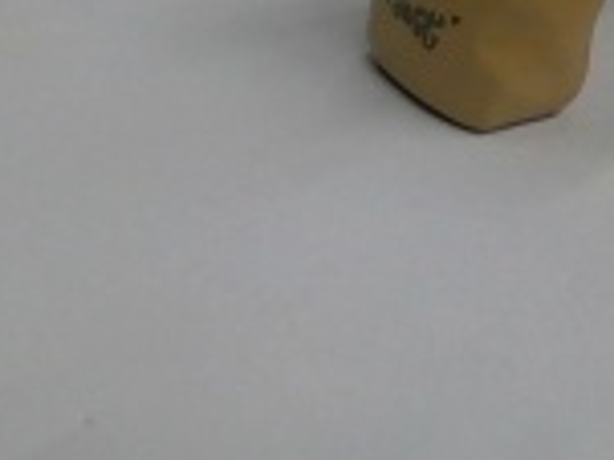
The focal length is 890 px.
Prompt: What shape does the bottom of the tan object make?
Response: An angular, blunt point

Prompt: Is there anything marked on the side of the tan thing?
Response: Dark, squiggly marks like writing

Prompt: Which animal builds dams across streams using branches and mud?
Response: The beaver

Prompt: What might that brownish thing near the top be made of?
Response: It looks like brown paper or something similar, though the photo is blurry.

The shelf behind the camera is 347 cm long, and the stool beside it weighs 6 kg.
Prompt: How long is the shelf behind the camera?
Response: 347 cm

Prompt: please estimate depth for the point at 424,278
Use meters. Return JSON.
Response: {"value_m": 0.254}

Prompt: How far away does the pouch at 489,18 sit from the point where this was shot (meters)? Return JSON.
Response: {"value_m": 0.289}

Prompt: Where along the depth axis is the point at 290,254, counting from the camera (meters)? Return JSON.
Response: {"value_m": 0.255}

